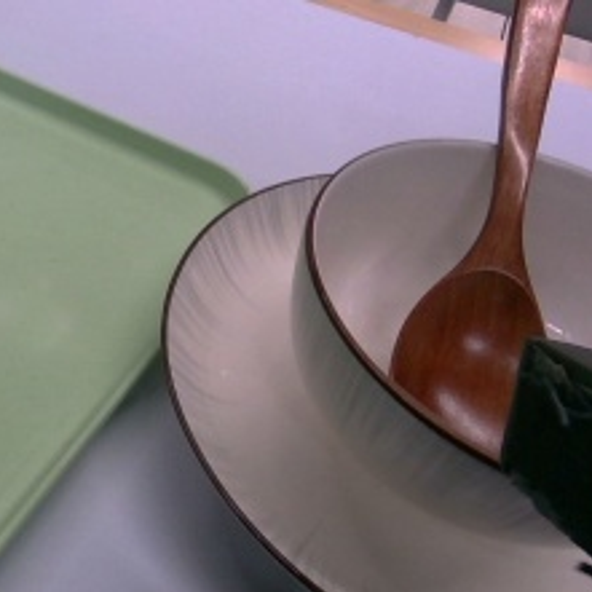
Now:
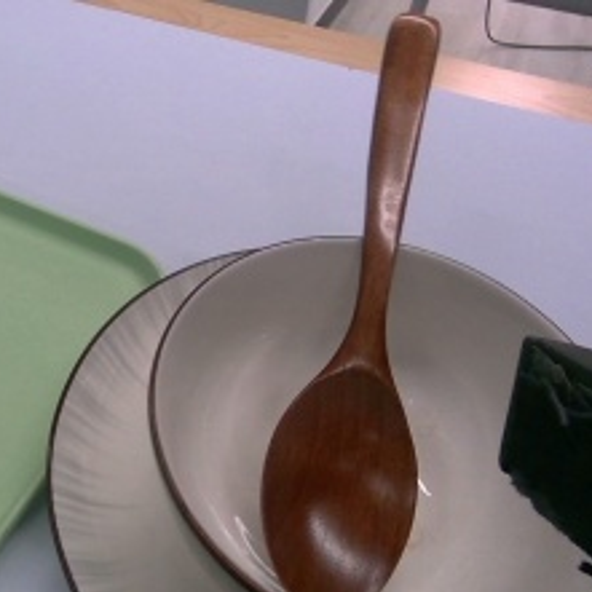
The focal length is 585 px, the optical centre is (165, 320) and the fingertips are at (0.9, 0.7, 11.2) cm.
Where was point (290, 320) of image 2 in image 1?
[411, 224]
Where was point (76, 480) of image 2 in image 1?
[188, 368]
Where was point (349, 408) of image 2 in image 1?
[480, 309]
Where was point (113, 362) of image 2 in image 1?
[214, 263]
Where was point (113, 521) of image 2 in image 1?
[221, 413]
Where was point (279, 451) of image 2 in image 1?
[406, 346]
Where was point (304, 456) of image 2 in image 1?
[429, 354]
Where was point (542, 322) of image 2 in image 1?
out of view
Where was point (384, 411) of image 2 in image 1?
[517, 313]
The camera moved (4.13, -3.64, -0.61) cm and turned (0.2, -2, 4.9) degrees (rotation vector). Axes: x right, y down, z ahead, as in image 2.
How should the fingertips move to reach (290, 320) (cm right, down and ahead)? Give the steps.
In image 1: (411, 224)
Lens distortion: small
With the camera's turn undone = (411, 224) rotated by (-0.2, 2, -4.9) degrees = (426, 203)
Disparity in x = 426 − 290 = 136 px
Pixels from centre = 426 − 165 = 261 px
Depth = (focal length × move right − pixels from centre × move ahead) ÷ disparity = (585 × 4.13 − 261 × (-0.61)) ÷ 136 = (2416.05 − (-159.21)) ÷ 136 = 2575.26 ÷ 136 = 18.9 cm
Right of the camera = (x − centre x) × depth ÷ focal length = (290 − 165) × 18.9 ÷ 585 = 4.0 cm
Down from the camera = (y − centre y) × depth ÷ focal length = (320 − 320) × 18.9 ÷ 585 = 0.0 cm
Offset = (right, down, depth) − fingertips = (4.0, 0.0, 18.9) − (0.9, 0.7, 11.2) = (3.1, -0.7, 7.7) cm
Between the fingers? no
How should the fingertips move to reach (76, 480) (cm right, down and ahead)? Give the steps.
In image 1: (188, 368)
Lens distortion: small
With the camera's turn undone = (188, 368) rotated by (-0.2, 2, -4.9) degrees = (213, 367)
Disparity in x = 213 − 76 = 137 px
Pixels from centre = 213 − 165 = 48 px
Depth = (focal length × move right − pixels from centre × move ahead) ÷ disparity = (585 × 4.13 − 48 × (-0.61)) ÷ 137 = (2416.05 − (-29.28)) ÷ 137 = 2445.33 ÷ 137 = 17.8 cm
Right of the camera = (x − centre x) × depth ÷ focal length = (76 − 165) × 17.8 ÷ 585 = -2.7 cm
Down from the camera = (y − centre y) × depth ÷ focal length = (480 − 320) × 17.8 ÷ 585 = 4.9 cm
Offset = (right, down, depth) − fingertips = (-2.7, 4.9, 17.8) − (0.9, 0.7, 11.2) = (-3.6, 4.2, 6.6) cm
Between the fingers? no
